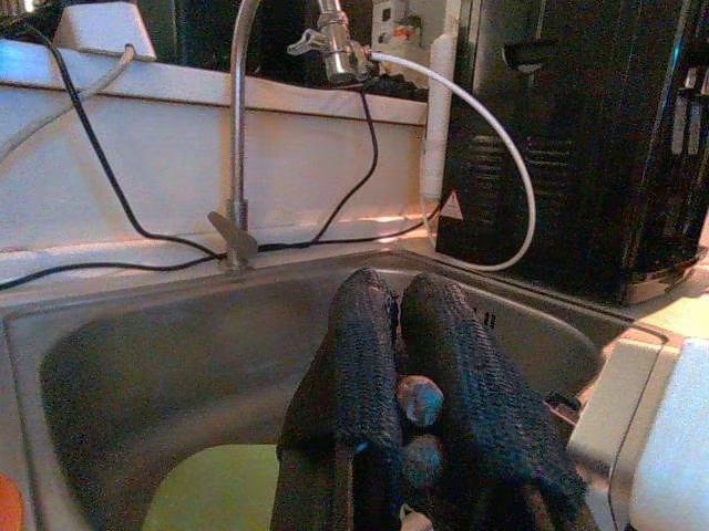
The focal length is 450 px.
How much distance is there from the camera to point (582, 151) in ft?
1.746

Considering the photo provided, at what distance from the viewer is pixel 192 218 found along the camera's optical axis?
577 mm

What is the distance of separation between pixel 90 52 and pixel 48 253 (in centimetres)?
21.5

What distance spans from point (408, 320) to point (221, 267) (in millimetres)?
527

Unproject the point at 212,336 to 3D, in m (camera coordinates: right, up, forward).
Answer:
(-0.172, -0.084, 0.527)

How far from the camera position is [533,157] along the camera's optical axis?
581mm

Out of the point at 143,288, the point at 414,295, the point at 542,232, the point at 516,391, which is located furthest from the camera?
the point at 542,232

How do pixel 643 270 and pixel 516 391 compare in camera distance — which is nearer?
pixel 516 391

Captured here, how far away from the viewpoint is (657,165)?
490mm

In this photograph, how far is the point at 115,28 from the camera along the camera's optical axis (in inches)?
16.98

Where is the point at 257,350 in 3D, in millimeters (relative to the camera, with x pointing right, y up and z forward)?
(-129, -108, 574)

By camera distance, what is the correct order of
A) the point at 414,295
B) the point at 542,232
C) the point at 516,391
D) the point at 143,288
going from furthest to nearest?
the point at 542,232 → the point at 143,288 → the point at 414,295 → the point at 516,391

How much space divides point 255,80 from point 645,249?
514 millimetres

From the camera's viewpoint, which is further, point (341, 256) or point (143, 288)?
point (341, 256)

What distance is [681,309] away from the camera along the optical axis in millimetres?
543

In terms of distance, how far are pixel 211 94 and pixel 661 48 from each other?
0.489 m

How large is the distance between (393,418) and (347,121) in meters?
0.690

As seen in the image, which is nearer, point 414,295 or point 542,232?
point 414,295

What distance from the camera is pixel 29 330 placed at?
0.393 metres

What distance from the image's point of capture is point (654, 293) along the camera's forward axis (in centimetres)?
57.2

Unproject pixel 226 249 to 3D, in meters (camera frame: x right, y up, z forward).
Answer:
(-0.174, 0.022, 0.594)

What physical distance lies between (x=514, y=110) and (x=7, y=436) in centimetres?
61.0

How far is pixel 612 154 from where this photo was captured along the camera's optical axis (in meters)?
0.508
